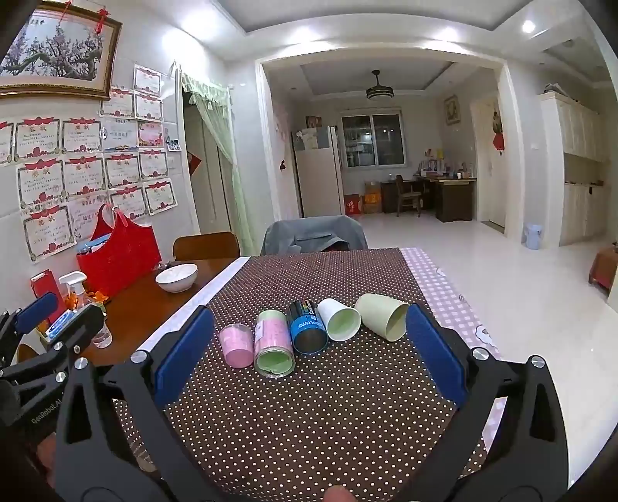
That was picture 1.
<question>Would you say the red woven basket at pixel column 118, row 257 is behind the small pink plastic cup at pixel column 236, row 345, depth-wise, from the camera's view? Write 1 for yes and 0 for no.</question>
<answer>1</answer>
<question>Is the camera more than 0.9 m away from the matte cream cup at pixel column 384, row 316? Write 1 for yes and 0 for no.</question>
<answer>0</answer>
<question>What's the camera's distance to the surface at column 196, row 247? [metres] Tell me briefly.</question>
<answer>Depth: 1.17 m.</answer>
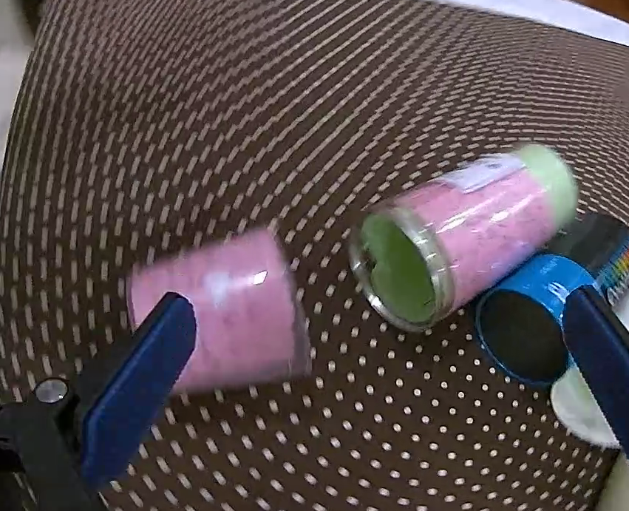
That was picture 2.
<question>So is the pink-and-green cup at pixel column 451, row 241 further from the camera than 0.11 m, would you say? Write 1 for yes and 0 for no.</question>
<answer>1</answer>
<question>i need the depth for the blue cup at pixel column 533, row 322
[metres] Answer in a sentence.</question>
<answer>It's roughly 0.21 m from the lens.</answer>
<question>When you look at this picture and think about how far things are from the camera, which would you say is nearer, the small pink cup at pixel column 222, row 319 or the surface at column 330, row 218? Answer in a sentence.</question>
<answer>The small pink cup at pixel column 222, row 319 sits closer.</answer>
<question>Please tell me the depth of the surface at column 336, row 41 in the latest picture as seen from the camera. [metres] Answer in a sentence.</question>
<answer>The depth is 0.33 m.</answer>
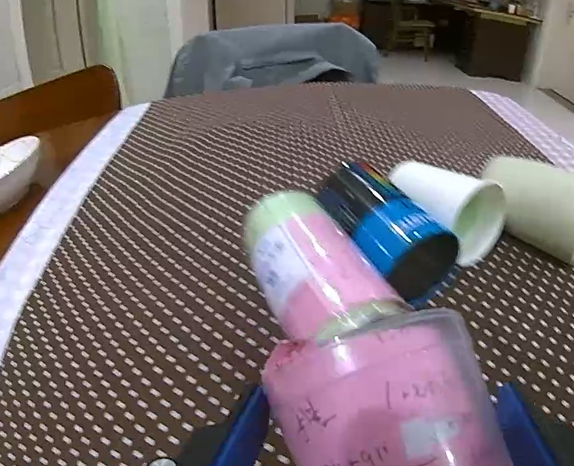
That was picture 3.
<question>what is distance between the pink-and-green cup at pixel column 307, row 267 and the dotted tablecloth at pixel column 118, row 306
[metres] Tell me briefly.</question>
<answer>About 0.17 m apart.</answer>
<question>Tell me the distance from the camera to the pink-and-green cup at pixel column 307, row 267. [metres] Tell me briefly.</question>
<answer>Estimated at 0.22 m.</answer>
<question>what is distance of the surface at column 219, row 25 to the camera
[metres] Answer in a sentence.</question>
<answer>The camera is 3.38 m from the surface at column 219, row 25.</answer>
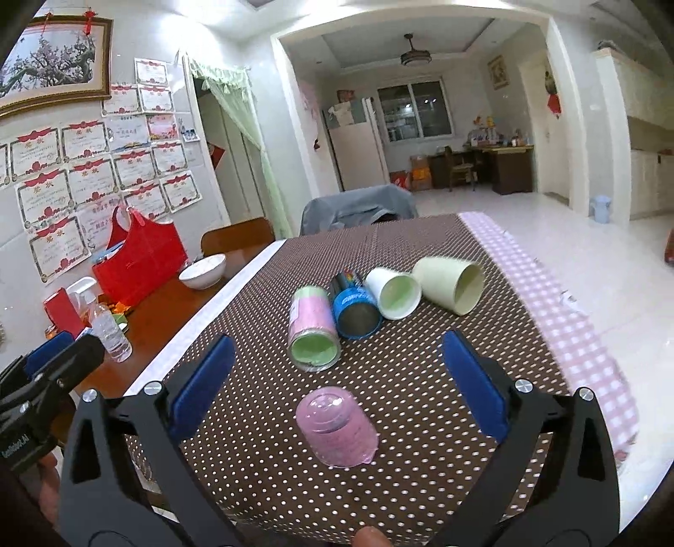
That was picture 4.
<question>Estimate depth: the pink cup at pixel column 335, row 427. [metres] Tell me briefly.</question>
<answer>Approximately 0.18 m.</answer>
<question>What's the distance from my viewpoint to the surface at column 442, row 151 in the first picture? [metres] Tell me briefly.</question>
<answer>4.18 m or so.</answer>
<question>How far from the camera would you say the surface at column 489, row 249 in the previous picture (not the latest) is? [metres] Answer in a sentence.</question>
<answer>It's roughly 0.30 m from the lens.</answer>
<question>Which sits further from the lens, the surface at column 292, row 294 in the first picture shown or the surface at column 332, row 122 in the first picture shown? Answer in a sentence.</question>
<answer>The surface at column 332, row 122 in the first picture shown sits farther back.</answer>
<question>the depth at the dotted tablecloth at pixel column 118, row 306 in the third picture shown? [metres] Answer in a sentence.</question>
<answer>It's about 0.29 m away.</answer>
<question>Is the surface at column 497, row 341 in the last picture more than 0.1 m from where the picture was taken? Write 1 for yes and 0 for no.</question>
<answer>1</answer>
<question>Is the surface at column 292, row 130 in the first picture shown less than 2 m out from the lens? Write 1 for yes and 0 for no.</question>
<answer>0</answer>
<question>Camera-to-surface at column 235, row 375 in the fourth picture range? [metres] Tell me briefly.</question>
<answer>0.35 m.</answer>
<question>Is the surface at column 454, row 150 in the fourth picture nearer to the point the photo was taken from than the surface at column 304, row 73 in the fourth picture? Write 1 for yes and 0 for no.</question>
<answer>0</answer>
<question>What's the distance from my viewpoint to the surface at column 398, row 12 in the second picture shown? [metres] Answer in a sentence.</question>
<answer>The camera is 0.37 m from the surface at column 398, row 12 in the second picture shown.</answer>
